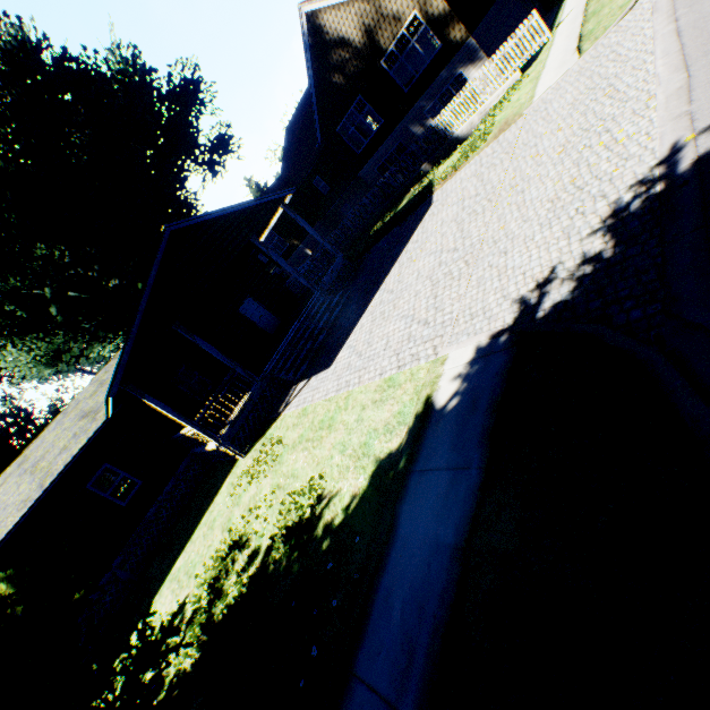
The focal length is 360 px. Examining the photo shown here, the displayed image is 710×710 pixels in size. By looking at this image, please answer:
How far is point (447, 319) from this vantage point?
22.8 feet

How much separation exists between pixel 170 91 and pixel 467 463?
39875mm

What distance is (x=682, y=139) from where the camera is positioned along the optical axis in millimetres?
4817

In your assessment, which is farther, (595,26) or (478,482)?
(595,26)

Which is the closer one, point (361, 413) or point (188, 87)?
point (361, 413)

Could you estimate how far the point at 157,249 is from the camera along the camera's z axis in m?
12.1

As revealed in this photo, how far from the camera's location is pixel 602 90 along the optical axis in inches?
305

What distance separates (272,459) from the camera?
32.6 feet

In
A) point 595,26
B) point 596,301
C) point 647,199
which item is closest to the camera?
point 596,301

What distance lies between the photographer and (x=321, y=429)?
859 centimetres

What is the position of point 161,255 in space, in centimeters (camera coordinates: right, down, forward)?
(-652, -334, 1220)

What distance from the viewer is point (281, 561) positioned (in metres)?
6.27

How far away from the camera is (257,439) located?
1259 centimetres

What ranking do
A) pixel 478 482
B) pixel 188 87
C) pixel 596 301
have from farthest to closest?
pixel 188 87, pixel 596 301, pixel 478 482

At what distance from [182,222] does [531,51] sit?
16.5 metres

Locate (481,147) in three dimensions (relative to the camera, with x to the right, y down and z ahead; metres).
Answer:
(4.59, -7.50, 13.21)

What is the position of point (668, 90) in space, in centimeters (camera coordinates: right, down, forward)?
(499, -421, 581)

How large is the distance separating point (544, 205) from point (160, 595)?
1379 cm

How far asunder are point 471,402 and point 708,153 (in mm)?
4028

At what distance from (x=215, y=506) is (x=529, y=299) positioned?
10987 mm

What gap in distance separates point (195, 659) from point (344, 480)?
423 cm

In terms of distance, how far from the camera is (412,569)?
383cm

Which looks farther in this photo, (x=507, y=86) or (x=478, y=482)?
(x=507, y=86)
